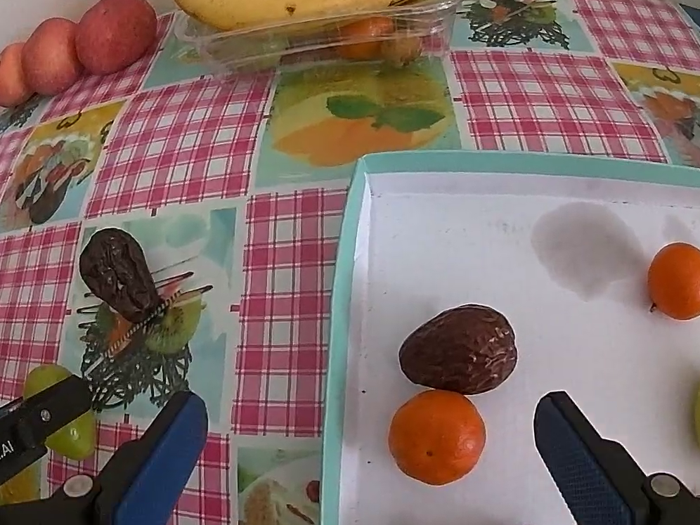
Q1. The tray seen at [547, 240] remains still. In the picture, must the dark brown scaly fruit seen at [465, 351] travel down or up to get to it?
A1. up

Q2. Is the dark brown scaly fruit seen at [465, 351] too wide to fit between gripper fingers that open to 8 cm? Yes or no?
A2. no

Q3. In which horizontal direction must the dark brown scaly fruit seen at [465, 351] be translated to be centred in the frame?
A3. left

